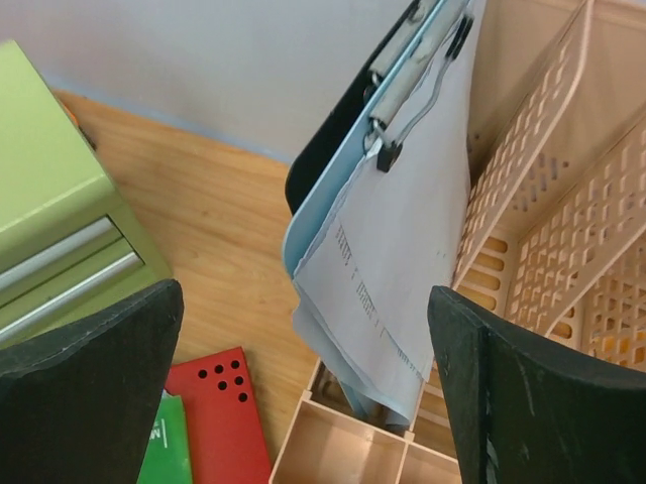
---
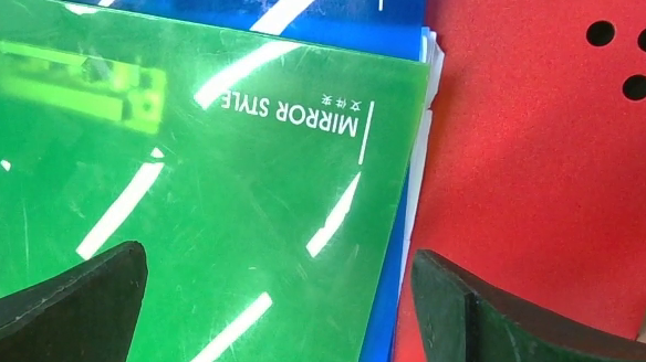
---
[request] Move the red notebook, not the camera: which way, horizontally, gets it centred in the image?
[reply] left
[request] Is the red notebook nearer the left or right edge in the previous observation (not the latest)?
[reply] left
